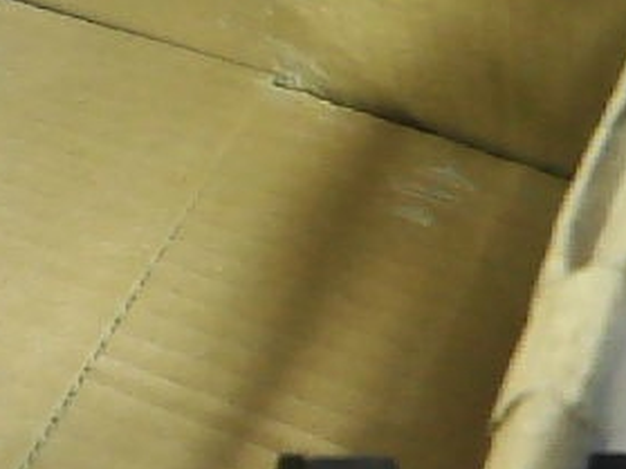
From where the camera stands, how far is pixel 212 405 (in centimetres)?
32.5

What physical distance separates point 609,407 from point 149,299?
25.4 cm

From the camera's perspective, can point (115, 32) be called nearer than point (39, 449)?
No

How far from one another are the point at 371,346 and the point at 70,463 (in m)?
0.089

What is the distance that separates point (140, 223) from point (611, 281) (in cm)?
27.1

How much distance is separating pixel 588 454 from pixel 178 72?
30.6 centimetres

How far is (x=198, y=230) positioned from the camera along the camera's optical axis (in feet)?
1.185

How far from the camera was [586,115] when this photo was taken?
32.0 cm

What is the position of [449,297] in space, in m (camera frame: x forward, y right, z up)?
(0.334, 0.041, -0.019)

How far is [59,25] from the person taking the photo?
413mm

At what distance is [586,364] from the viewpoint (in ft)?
0.343

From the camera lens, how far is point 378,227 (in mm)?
351

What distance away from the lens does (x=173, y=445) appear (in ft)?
1.049

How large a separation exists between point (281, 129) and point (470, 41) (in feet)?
0.265

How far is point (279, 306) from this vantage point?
1.115ft

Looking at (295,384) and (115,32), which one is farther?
(115,32)

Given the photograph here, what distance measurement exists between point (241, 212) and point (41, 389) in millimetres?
80

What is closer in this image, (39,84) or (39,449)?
(39,449)

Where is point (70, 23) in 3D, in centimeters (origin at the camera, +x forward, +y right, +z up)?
(41.1, -8.5, 7.5)

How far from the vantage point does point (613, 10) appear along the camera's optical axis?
28.1 centimetres

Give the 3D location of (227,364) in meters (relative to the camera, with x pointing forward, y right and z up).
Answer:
(0.331, -0.025, -0.038)
